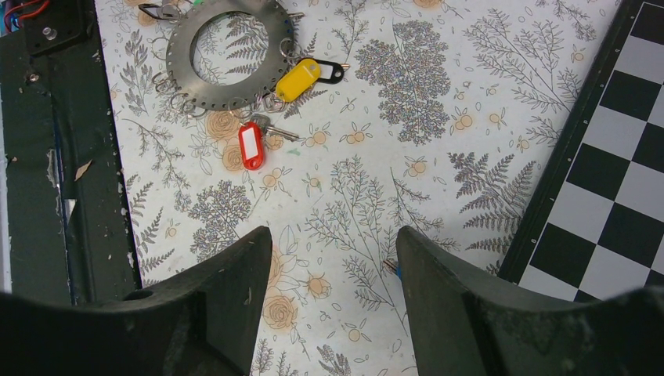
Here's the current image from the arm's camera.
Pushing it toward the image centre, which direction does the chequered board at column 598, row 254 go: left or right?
left
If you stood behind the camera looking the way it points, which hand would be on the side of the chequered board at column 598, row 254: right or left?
right
